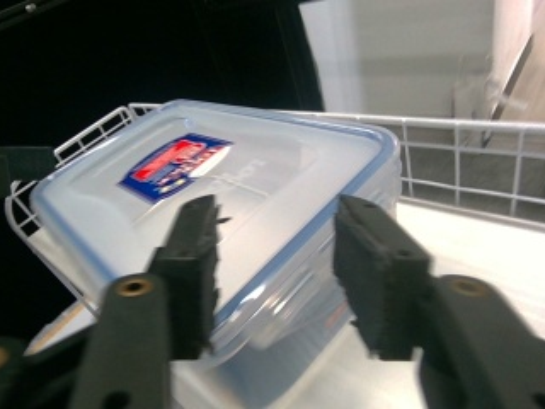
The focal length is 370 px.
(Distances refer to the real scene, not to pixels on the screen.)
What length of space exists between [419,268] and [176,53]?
58.73 inches

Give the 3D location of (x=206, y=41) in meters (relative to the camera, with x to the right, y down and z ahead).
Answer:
(-0.249, -0.616, 1.383)

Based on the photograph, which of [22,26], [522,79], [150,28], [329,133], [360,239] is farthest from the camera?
[522,79]

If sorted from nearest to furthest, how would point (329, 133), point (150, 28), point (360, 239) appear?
point (360, 239), point (329, 133), point (150, 28)

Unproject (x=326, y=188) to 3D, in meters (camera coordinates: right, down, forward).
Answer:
(0.027, -0.008, 0.190)

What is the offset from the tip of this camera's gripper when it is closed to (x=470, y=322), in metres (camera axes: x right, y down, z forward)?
(0.032, 0.011, -0.050)

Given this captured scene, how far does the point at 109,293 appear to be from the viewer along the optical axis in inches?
2.58

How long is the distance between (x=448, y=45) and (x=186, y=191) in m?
1.50

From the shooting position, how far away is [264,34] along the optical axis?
1.24 m

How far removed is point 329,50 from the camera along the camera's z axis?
63.73 inches

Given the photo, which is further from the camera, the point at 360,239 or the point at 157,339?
the point at 360,239

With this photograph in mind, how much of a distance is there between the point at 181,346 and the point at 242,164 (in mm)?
165

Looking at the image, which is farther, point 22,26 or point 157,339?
point 22,26

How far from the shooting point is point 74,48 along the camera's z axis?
3.648 feet

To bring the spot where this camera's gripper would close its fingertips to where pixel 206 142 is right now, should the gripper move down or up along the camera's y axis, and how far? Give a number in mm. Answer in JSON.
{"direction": "up", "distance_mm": 54}

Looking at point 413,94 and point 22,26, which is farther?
point 413,94

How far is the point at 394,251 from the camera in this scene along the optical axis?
0.252 feet

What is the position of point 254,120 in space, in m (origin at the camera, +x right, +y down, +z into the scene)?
(-0.013, -0.061, 0.268)

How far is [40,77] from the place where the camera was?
41.76 inches

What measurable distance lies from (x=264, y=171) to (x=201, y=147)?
7.1 centimetres

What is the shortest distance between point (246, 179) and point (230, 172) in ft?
0.05

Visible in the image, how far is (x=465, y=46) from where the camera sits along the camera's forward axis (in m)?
1.40

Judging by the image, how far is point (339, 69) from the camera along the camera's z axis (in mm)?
1652

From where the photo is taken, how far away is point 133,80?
1291 mm

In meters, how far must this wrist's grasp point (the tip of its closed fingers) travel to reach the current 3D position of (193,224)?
0.03

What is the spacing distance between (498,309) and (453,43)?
1607mm

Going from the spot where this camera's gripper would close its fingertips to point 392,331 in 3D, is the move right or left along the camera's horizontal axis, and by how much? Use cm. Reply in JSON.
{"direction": "right", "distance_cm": 2.5}
